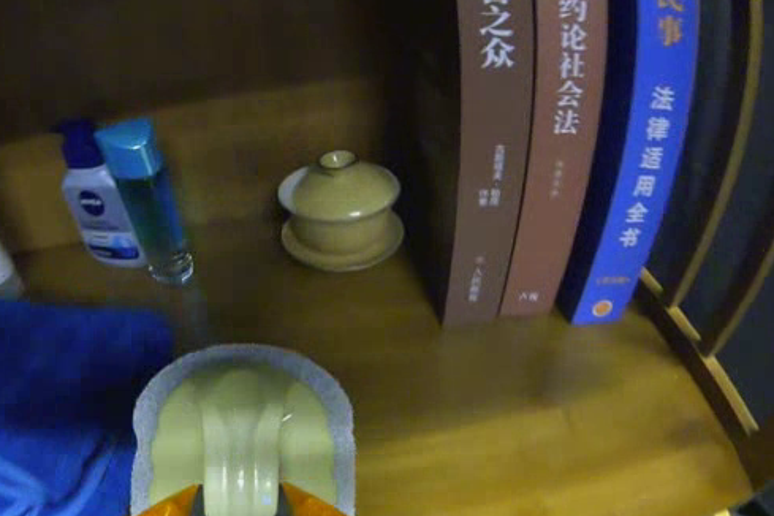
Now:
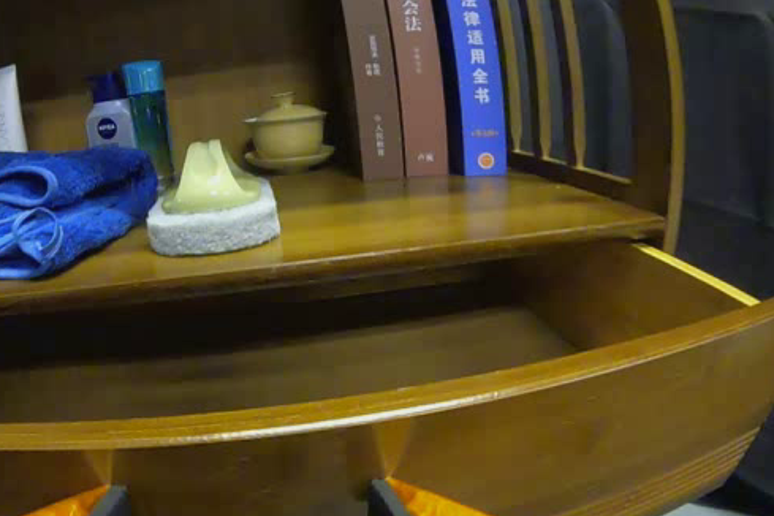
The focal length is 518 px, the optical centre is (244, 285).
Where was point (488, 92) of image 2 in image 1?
[639, 231]
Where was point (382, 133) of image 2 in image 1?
[480, 277]
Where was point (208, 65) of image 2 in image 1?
[222, 88]
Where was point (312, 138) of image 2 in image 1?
[377, 230]
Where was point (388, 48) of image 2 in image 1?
[520, 162]
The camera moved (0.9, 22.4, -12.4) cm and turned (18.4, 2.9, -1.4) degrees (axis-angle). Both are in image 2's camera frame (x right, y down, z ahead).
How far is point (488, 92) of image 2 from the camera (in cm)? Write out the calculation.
In image 1: (639, 231)
Lens distortion: too large to triangulate
Estimated depth ≈ 35.7 cm
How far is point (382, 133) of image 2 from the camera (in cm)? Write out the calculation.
In image 1: (480, 277)
Lens distortion: too large to triangulate
Estimated depth ≈ 39.2 cm
